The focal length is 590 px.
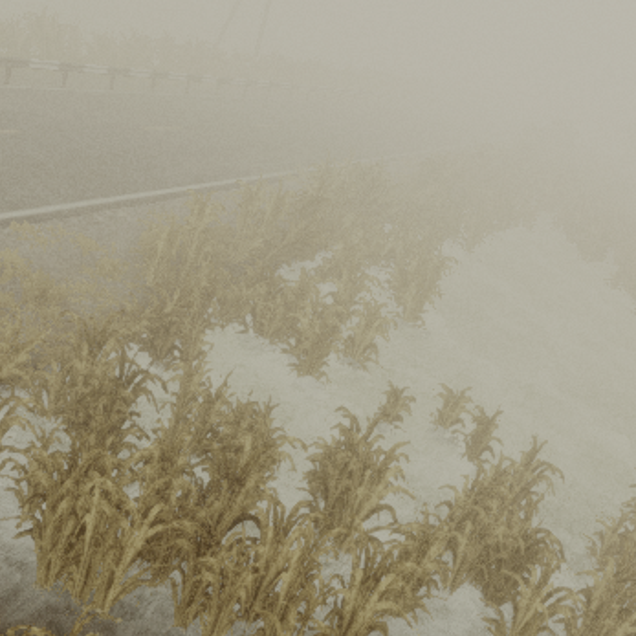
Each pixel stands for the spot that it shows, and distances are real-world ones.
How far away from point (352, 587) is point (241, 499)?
1541 mm

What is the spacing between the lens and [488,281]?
65.8 feet

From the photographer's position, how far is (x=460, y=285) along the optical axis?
746 inches

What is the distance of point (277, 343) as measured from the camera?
11908 mm

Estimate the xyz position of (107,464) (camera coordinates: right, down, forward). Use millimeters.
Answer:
(-1932, 1338, 5846)

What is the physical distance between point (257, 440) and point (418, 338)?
326 inches

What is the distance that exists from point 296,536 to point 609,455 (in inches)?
374

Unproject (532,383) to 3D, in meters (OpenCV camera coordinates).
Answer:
(5.54, 1.65, 14.75)

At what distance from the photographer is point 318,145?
79.6 feet

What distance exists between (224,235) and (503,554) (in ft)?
30.1

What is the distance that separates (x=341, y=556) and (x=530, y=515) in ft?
8.32

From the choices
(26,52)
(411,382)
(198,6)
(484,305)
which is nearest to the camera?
(411,382)

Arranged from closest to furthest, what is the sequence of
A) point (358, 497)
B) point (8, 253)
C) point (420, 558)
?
point (420, 558) → point (358, 497) → point (8, 253)

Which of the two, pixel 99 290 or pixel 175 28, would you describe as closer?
pixel 99 290

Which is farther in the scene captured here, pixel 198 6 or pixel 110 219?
pixel 198 6

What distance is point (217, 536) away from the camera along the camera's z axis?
21.5 ft

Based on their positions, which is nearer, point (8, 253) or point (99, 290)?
point (8, 253)

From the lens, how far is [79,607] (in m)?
6.62

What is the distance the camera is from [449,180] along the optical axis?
24144 mm
